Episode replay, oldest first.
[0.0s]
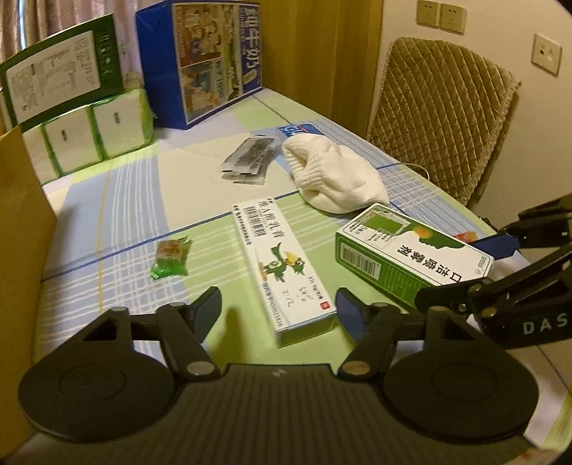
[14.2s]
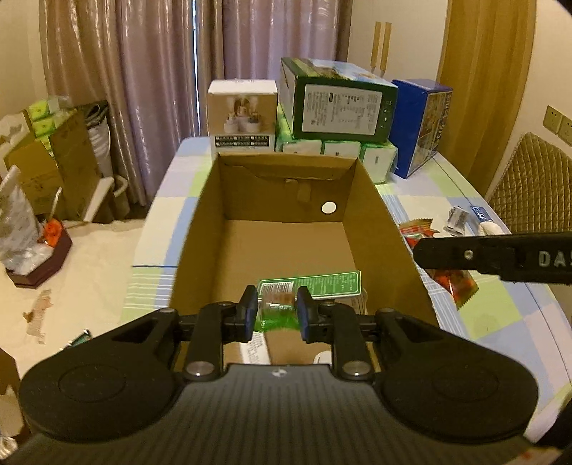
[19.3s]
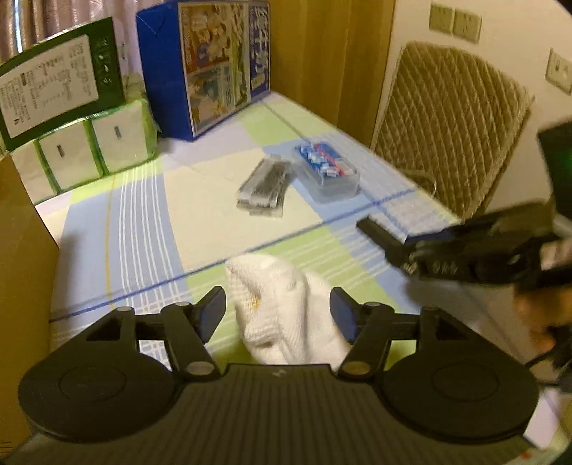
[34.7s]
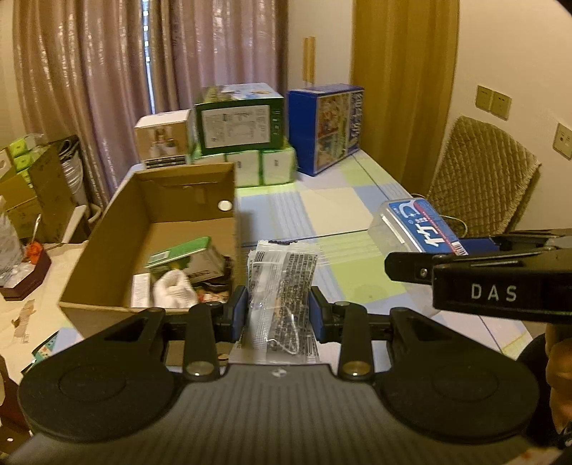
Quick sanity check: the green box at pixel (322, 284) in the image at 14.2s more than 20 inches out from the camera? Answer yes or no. no
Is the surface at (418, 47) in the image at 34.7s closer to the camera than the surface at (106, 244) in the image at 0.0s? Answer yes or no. no
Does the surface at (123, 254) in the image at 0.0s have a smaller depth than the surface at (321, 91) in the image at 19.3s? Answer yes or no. yes
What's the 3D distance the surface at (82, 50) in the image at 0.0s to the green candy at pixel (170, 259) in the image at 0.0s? 12.9 inches
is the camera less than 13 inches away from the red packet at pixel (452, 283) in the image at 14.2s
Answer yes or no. yes
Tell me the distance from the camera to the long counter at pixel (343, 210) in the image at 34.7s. 23.5 inches
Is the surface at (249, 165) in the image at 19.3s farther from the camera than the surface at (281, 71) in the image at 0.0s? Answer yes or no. no
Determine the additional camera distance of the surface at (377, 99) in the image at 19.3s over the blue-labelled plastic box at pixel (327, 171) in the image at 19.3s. 21.5 inches
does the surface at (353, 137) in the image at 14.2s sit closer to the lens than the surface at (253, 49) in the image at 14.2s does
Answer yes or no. yes
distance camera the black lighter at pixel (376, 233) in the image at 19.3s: 10.1 inches
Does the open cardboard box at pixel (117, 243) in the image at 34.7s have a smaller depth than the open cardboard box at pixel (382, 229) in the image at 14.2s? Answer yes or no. no
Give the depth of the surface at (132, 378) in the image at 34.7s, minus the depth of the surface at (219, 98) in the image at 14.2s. -15.7 inches
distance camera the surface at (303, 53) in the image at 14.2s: 49.7 inches
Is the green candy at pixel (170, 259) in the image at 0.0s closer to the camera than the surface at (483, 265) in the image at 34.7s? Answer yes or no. no
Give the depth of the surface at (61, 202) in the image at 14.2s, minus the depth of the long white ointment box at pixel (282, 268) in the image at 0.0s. 24.3 inches
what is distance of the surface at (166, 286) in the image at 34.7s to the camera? 13.0 inches
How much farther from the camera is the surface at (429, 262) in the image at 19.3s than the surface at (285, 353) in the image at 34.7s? 1.1 inches
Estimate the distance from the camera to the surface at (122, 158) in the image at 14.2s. 55.0 inches
